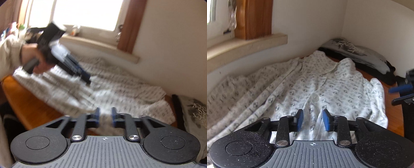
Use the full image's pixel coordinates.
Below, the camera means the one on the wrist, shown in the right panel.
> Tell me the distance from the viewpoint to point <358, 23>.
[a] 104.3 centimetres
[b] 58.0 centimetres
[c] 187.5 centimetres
[b]
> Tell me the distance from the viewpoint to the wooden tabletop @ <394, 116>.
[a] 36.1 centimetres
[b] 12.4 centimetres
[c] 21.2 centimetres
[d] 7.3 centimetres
[c]
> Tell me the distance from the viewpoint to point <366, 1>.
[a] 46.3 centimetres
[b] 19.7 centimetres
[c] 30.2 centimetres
[a]
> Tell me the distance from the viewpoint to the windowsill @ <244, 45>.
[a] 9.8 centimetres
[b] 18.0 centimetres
[b]
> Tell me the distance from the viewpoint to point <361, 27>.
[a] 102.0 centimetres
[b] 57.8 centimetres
[b]
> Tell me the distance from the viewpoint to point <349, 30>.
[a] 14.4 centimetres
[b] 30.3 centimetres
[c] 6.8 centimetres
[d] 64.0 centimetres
[d]
